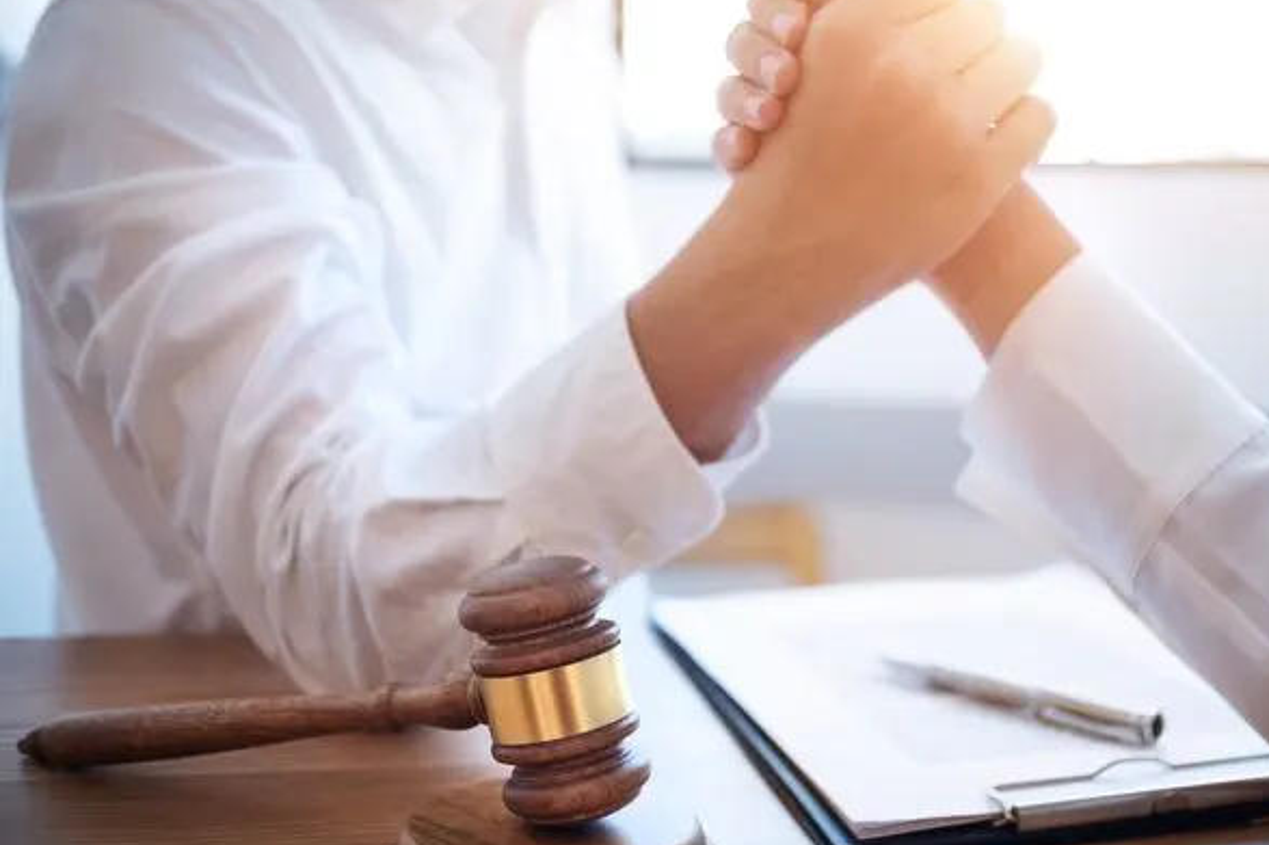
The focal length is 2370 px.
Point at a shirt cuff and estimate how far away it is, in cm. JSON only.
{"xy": [1097, 424], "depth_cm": 103.7}
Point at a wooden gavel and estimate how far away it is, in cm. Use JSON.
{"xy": [502, 690], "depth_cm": 88.0}
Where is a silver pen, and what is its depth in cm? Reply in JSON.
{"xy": [1040, 703], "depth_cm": 107.9}
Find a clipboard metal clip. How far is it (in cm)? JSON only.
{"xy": [1142, 792], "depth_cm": 96.5}
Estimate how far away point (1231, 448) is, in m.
1.01
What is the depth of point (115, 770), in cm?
103.0
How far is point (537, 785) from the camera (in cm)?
88.8
